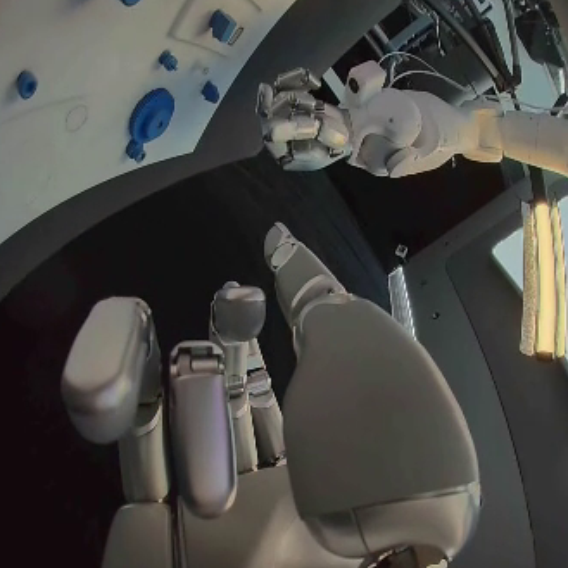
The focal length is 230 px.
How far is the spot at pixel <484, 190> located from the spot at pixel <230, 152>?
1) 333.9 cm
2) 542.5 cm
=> 1
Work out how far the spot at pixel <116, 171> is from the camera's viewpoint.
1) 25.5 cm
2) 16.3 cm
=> 1
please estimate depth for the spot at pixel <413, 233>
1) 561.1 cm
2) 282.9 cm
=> 2
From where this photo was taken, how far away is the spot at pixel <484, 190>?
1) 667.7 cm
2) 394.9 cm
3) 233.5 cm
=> 3
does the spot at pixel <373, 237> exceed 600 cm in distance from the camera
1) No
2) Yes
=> 1
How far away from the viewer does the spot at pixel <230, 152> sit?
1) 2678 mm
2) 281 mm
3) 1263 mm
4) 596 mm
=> 4
